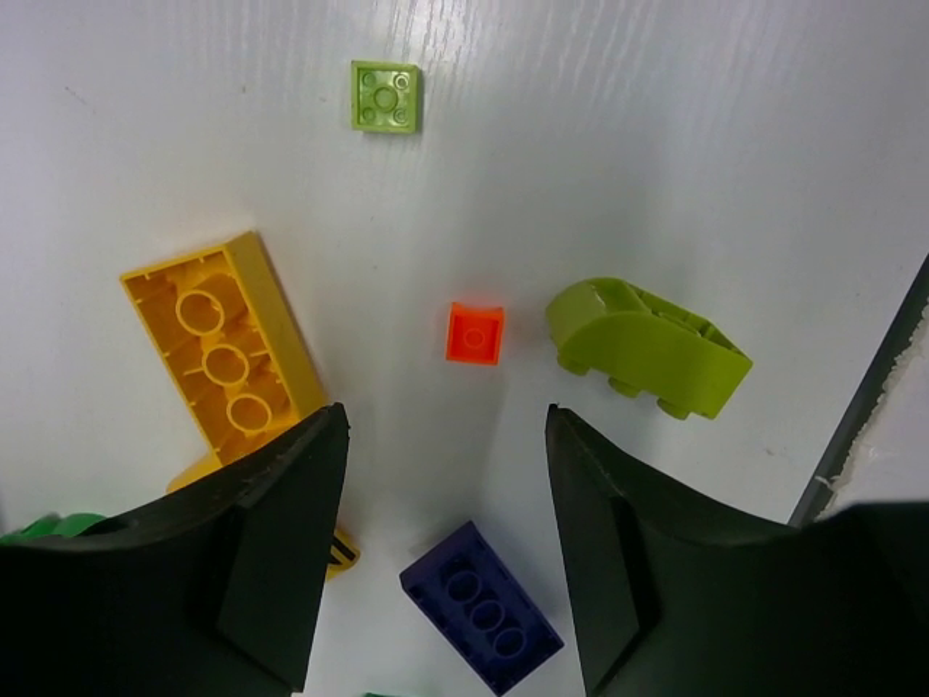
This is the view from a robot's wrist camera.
### Which direction, right or left as seen in the image, should the green lego at x=611, y=327 be nudged to get it closer to the yellow lego at x=211, y=305?
Left.

### If a divider is placed between the green lego at x=611, y=327 and the yellow lego at x=211, y=305, on which side of it in the image does the green lego at x=611, y=327 end up, right or left?
Right.

